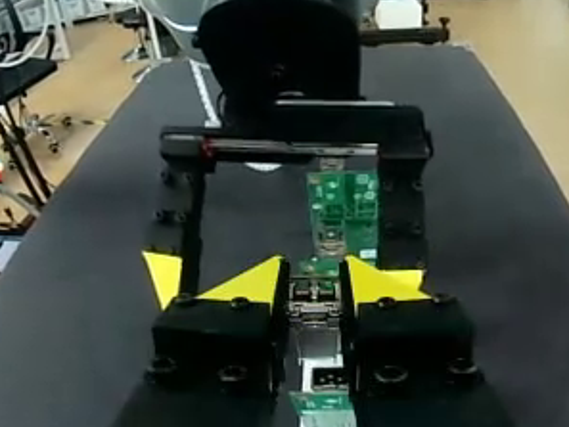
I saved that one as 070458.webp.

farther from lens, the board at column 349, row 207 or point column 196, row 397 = The board at column 349, row 207.
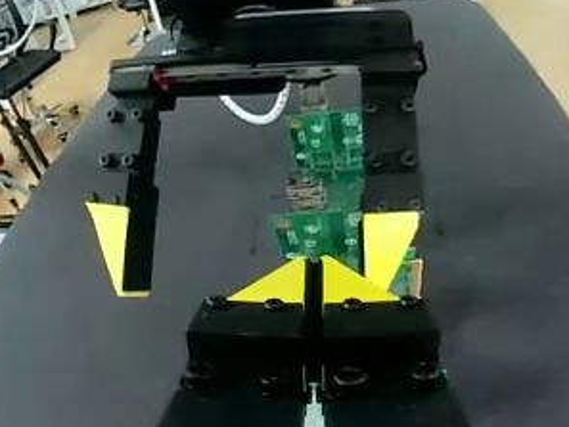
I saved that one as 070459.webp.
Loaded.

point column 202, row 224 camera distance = 39.1 cm.
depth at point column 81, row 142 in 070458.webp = 208.4 cm.
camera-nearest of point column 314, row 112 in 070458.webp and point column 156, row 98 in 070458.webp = Point column 314, row 112 in 070458.webp.
